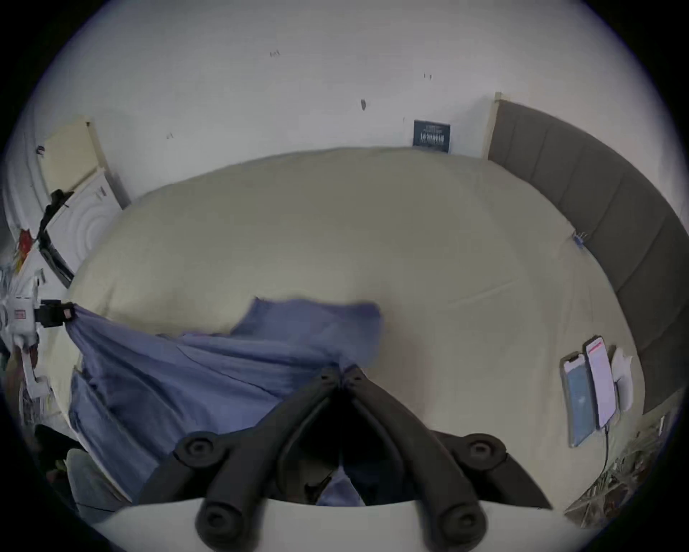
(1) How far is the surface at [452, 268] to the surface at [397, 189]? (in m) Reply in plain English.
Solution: That's roughly 0.303 m.
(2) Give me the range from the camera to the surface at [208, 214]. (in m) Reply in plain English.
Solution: Its depth is about 0.485 m.
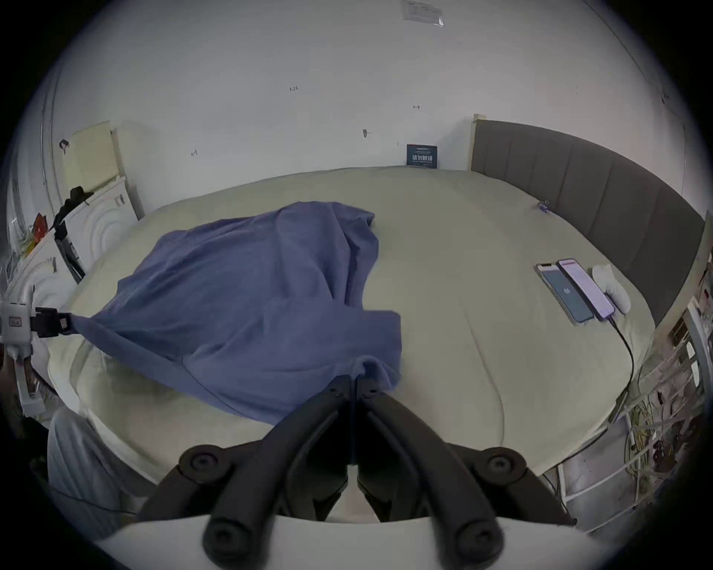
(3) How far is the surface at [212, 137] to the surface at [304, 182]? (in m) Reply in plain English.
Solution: That's roughly 0.712 m.
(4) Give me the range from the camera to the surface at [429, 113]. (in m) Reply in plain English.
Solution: Its depth is about 0.828 m.
